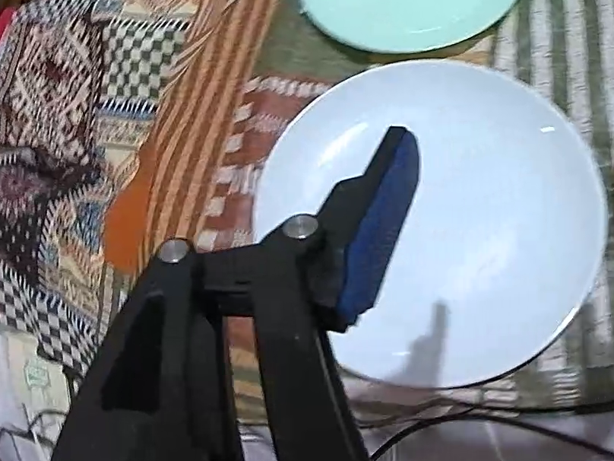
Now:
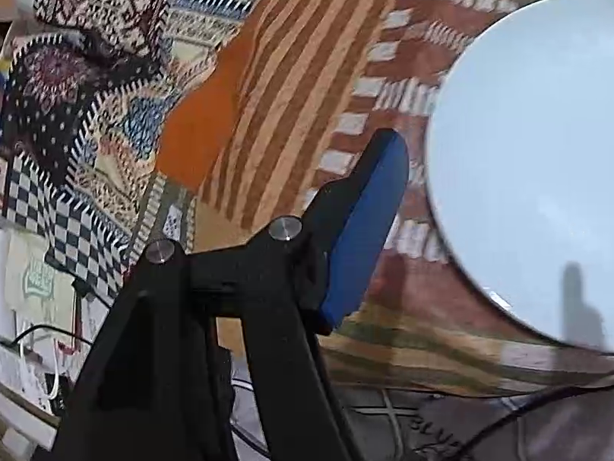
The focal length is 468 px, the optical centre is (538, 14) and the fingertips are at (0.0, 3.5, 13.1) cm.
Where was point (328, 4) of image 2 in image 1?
[200, 104]
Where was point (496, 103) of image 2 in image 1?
[307, 178]
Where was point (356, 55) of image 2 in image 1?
[218, 148]
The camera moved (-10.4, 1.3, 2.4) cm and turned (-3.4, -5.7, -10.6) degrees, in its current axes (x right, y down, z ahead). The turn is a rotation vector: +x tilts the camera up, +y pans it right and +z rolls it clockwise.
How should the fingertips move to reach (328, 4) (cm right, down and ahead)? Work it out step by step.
In image 1: (200, 104)
Lens distortion: too large to triangulate
Estimated depth ~ 30.7 cm
Right of the camera ~ -14.9 cm
Down from the camera ~ -0.7 cm
Offset = (right, down, depth) - fingertips = (-14.9, -0.7, 30.7) - (0.0, 3.5, 13.1) = (-14.9, -4.2, 17.6) cm
Would the fingertips close on that exact spot? no
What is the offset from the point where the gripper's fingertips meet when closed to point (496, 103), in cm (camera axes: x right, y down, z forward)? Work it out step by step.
In image 1: (307, 178)
Lens distortion: too large to triangulate
Estimated depth ~ 23.0 cm
Right of the camera = (x - centre x) * depth / focal length = (496 - 538) * 23.0 / 468 = -2.1 cm
Down from the camera = (y - centre y) * depth / focal length = (103 - 14) * 23.0 / 468 = 4.4 cm
Offset = (right, down, depth) - fingertips = (-2.1, 4.4, 23.0) - (0.0, 3.5, 13.1) = (-2.1, 0.9, 9.9) cm
Would the fingertips close on that exact spot? no
